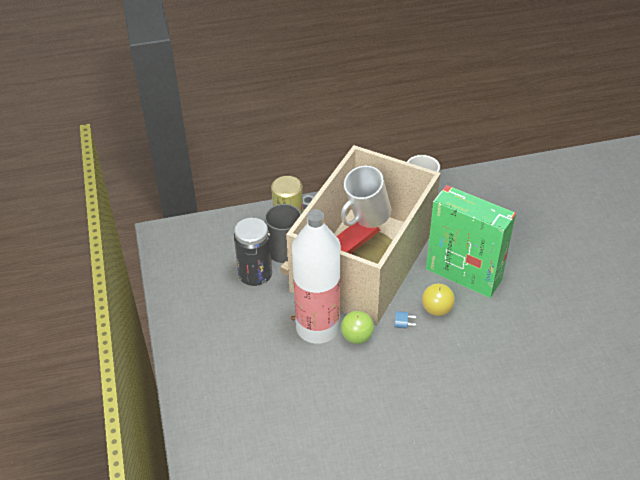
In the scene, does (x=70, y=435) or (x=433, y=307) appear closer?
(x=433, y=307)

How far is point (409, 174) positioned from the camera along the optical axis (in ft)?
6.061

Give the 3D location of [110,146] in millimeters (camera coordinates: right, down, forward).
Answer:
(-852, -380, 3554)

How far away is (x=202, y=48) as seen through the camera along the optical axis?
4036mm

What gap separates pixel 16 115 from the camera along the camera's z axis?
3703 millimetres

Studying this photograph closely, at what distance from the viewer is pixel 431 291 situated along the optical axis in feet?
5.708

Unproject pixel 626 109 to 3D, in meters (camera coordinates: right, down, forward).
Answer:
(1.293, -0.550, 3.683)

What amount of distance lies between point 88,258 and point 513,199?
1.701m

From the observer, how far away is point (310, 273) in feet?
5.174

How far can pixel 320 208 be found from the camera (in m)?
1.797

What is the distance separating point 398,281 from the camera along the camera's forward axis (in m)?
1.796

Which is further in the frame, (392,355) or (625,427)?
(392,355)

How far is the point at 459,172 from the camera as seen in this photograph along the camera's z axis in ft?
6.793

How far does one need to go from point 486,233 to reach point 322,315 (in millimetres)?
354

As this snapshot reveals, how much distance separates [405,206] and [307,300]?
0.399 metres

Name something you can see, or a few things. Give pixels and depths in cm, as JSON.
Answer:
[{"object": "jar", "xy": [253, 251], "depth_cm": 174.8}, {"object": "block", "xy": [355, 237], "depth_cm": 185.1}]

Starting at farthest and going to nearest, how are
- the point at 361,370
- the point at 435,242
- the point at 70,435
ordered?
the point at 70,435 > the point at 435,242 > the point at 361,370

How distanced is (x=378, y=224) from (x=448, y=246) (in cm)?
15.6
